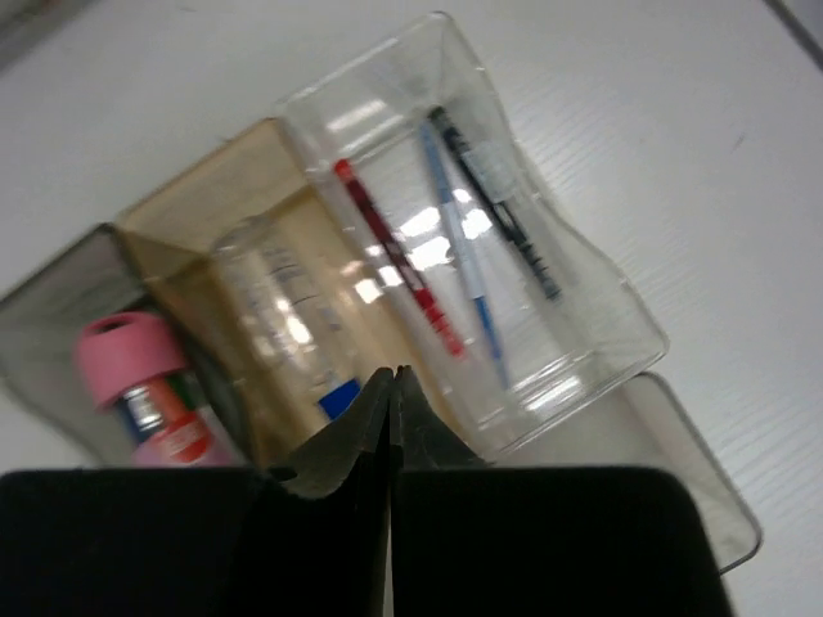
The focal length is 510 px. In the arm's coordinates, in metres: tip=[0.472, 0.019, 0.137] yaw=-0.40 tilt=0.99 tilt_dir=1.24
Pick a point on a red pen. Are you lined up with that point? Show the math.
Red pen: pixel (413, 279)
Where the gripper would land, going straight down: (430, 374)
Gap right in the image ≈ -0.007 m
Gap up in the image ≈ 0.048 m
Image right, in the arm's axes = (cos(yaw), sin(yaw)) = (cos(-0.40), sin(-0.40)) = (0.921, -0.389)
Image up, in the arm's axes = (-sin(yaw), cos(yaw)) = (0.389, 0.921)
Move = gap right × image right + gap up × image up = -0.007 × (0.921, -0.389) + 0.048 × (0.389, 0.921) = (0.012, 0.047) m
New position = tip + move = (0.472, 0.019) + (0.012, 0.047) = (0.484, 0.066) m
Distance to move = √(0.012² + 0.047²) = 0.049 m
Lined up (within 0.02 m)? 0.049 ≥ 0.02, so no
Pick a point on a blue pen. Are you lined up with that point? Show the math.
Blue pen: pixel (464, 253)
Where the gripper would land, going straight down: (430, 374)
Gap right in the image ≈ 0.019 m
Gap up in the image ≈ 0.060 m
Image right, in the arm's axes = (cos(yaw), sin(yaw)) = (cos(-0.40), sin(-0.40)) = (0.921, -0.389)
Image up, in the arm's axes = (-sin(yaw), cos(yaw)) = (0.389, 0.921)
Move = gap right × image right + gap up × image up = 0.019 × (0.921, -0.389) + 0.060 × (0.389, 0.921) = (0.041, 0.048) m
New position = tip + move = (0.472, 0.019) + (0.041, 0.048) = (0.513, 0.067) m
Distance to move = √(0.041² + 0.048²) = 0.063 m
Lined up (within 0.02 m)? 0.063 ≥ 0.02, so no
